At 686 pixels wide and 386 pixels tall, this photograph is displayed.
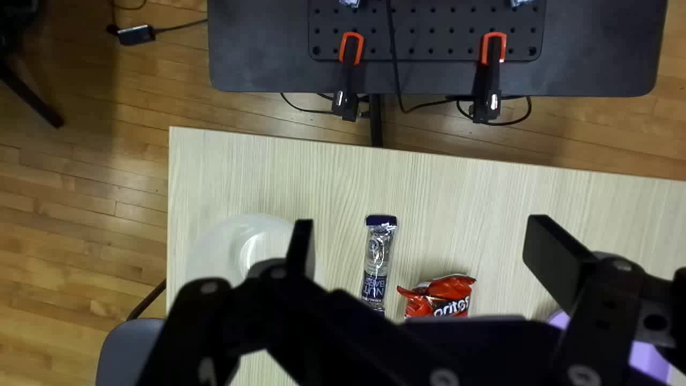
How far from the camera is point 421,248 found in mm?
599

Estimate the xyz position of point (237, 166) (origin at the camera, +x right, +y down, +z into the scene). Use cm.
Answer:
(-17.0, -3.4, 60.8)

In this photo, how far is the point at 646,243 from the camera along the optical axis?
0.56 m

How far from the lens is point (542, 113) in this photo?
1.22 m

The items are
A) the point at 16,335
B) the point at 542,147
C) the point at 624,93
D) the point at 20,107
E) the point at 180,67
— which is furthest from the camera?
the point at 16,335

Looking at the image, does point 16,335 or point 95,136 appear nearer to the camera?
point 95,136

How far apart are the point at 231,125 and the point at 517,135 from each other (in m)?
0.94

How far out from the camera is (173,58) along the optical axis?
133.0cm

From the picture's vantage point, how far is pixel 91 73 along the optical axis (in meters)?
1.37

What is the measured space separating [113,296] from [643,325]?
5.760 feet

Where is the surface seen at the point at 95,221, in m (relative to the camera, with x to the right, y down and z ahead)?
(-0.942, 0.124, 1.466)

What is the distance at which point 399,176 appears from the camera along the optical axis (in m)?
0.58

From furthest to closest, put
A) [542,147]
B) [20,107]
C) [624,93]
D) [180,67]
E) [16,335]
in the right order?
[16,335]
[20,107]
[180,67]
[542,147]
[624,93]

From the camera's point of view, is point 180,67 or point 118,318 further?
point 118,318

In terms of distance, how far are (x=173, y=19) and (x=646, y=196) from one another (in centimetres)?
138.0

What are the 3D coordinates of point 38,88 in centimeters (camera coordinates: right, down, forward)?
(-110.5, -36.0, 140.2)

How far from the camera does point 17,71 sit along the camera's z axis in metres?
1.40

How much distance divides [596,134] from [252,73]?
3.659 feet

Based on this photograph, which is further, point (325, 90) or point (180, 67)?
point (180, 67)

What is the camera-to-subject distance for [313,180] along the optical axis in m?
0.60

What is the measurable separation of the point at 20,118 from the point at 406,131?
139.9cm

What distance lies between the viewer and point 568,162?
1.23m

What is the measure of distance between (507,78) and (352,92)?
0.21 metres
